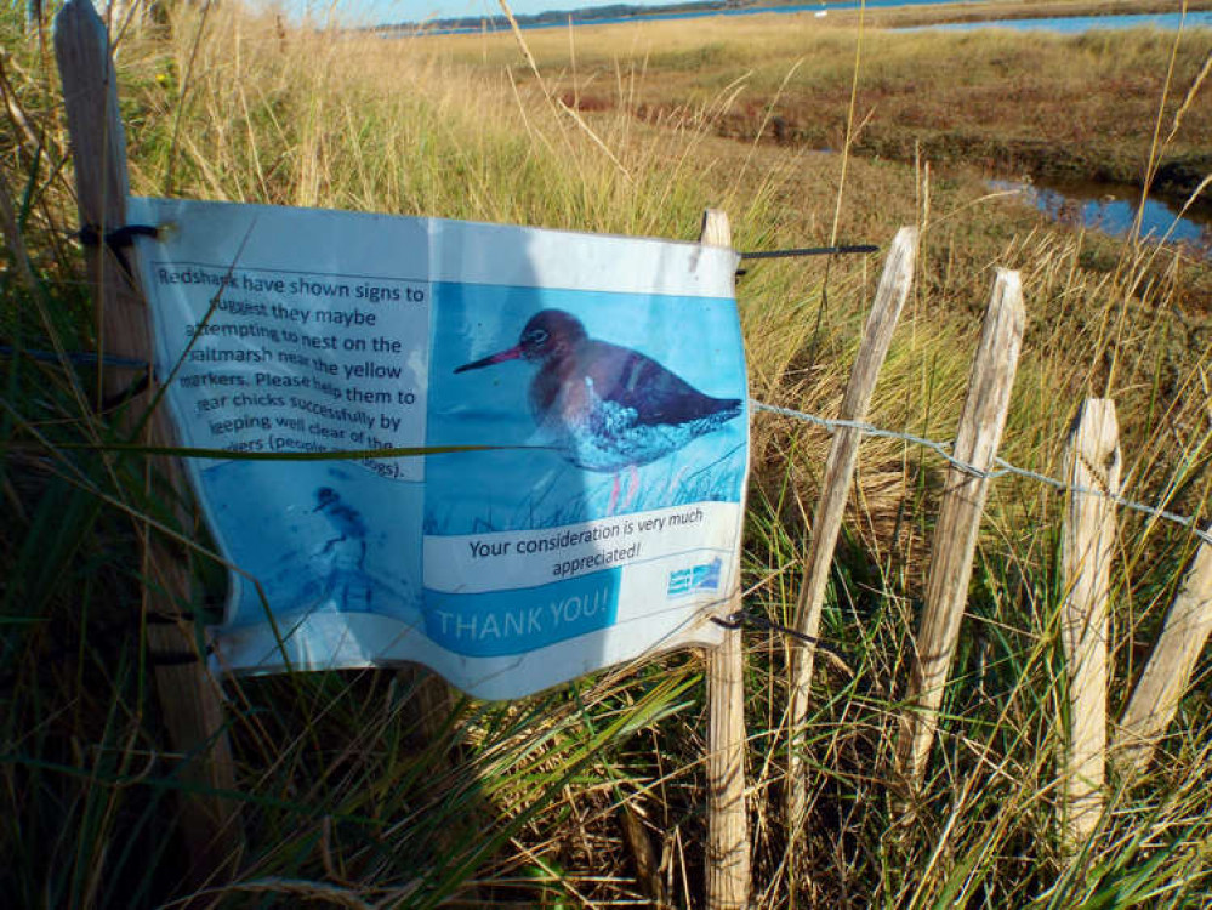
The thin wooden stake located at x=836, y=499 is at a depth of 71.2 cm.
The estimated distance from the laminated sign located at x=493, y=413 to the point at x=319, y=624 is 17.4 cm.
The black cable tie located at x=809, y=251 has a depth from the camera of 64.1 cm.
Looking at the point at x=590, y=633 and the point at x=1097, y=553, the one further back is the point at x=1097, y=553.
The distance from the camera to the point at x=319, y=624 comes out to 55.1 cm.
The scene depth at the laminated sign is 54.8 cm.
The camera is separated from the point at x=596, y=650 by 61.4 cm.
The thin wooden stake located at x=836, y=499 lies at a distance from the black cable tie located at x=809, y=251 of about 20.3 cm.
